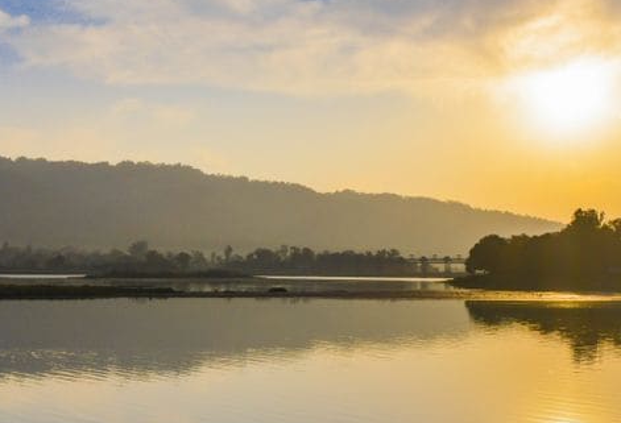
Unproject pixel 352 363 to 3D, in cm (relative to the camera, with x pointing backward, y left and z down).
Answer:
(-5324, -247, 917)

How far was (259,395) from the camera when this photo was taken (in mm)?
39152

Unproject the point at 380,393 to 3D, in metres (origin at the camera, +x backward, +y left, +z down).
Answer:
(-41.14, -3.18, 8.48)

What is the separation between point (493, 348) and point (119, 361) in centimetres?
2892

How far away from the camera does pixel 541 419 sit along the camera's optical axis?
35.1 metres

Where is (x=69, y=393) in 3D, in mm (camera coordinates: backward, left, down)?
(-37882, 10738, 8146)

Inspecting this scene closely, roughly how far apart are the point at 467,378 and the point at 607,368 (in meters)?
10.1

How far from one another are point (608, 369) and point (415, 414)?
21081mm

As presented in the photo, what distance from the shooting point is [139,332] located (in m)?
71.3

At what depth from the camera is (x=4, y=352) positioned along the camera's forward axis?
53.0 metres

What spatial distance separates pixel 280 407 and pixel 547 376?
19489 millimetres

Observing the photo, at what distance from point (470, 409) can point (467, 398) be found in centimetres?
315

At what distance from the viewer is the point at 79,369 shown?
45965 millimetres

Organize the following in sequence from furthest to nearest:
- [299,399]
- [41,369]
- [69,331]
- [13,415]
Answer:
[69,331]
[41,369]
[299,399]
[13,415]

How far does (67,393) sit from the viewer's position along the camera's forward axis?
37873 millimetres

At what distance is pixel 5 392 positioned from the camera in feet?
123

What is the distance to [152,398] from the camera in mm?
37365

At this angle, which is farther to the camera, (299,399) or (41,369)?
(41,369)

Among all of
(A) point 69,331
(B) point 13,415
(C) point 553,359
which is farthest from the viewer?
(A) point 69,331

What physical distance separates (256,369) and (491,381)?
12.4 meters

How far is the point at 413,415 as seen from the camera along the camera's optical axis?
35.0m

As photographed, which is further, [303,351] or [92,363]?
[303,351]
